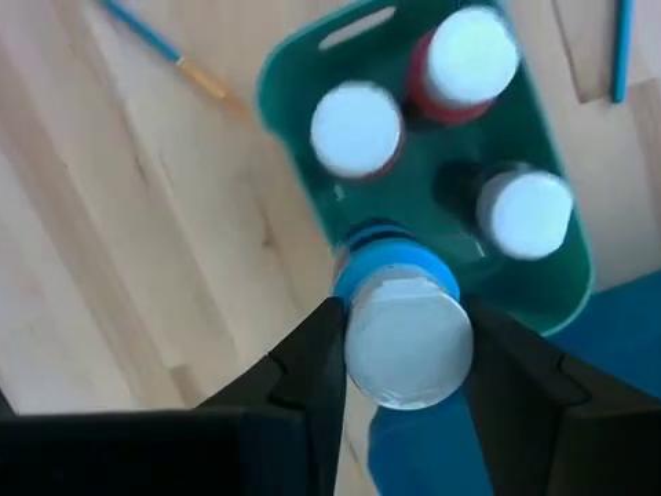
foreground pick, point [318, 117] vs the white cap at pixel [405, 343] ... the white cap at pixel [405, 343]
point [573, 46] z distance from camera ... 0.215 m
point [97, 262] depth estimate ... 0.259 m
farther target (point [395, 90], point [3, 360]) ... point [3, 360]
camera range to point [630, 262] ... 0.235 m
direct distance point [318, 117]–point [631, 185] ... 0.189 m
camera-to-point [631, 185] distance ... 0.226 m
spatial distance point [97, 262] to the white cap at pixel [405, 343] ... 0.222 m
